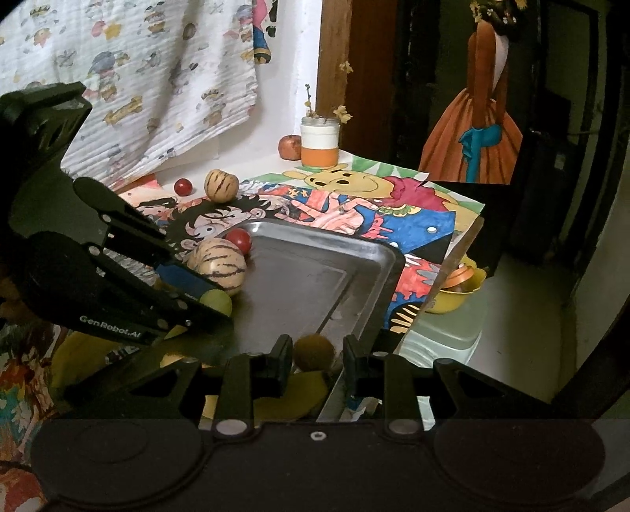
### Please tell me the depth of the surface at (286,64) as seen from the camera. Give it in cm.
~56.4 cm

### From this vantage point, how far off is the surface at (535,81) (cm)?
~78.5 cm

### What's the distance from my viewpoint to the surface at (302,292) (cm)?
~25.5 cm

